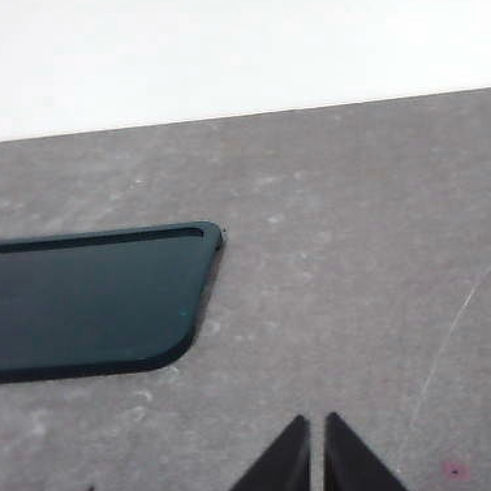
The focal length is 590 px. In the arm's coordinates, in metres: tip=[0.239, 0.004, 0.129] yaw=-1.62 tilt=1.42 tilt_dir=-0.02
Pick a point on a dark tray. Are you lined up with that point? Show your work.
Dark tray: pixel (43, 301)
Where the gripper would land if lowered vertically: below the picture
Gap right in the picture ≈ -0.197 m
Gap up in the picture ≈ 0.247 m
Picture right, in the arm's axes = (cos(yaw), sin(yaw)) = (cos(-1.62), sin(-1.62)) = (-0.049, -0.999)
Picture up, in the arm's axes = (-sin(yaw), cos(yaw)) = (0.999, -0.049)
Move = gap right × picture right + gap up × picture up = -0.197 × (-0.049, -0.999) + 0.247 × (0.999, -0.049) = (0.256, 0.185) m
Target = tip + move = (0.239, 0.004) + (0.256, 0.185) = (0.495, 0.189) m
Length of the move = √(0.256² + 0.185²) = 0.316 m
Lined up (within 0.02 m)? 0.316 ≥ 0.02, so no
